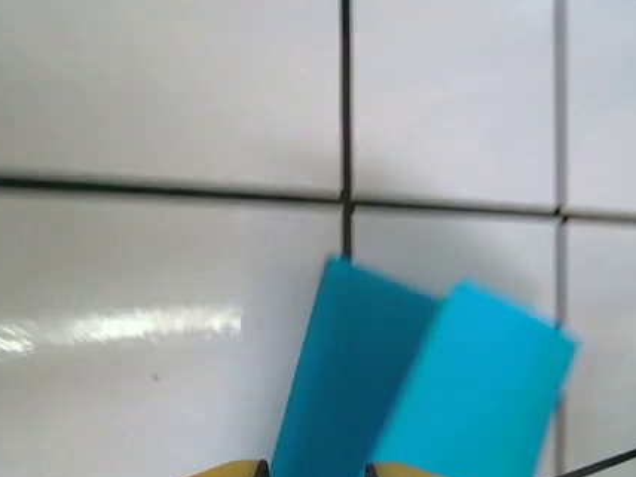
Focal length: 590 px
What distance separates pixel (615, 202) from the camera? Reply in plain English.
In camera coordinates, pixel (615, 202) has a depth of 0.243 m.

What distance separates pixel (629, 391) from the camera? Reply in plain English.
In camera coordinates, pixel (629, 391) has a depth of 0.246 m.

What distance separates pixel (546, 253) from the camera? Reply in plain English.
In camera coordinates, pixel (546, 253) has a depth of 0.215 m.

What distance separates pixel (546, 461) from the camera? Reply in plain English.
In camera coordinates, pixel (546, 461) has a depth of 0.213 m.

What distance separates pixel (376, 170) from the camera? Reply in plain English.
In camera coordinates, pixel (376, 170) has a depth of 0.171 m.

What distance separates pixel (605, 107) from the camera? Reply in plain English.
In camera coordinates, pixel (605, 107) has a depth of 0.240 m.

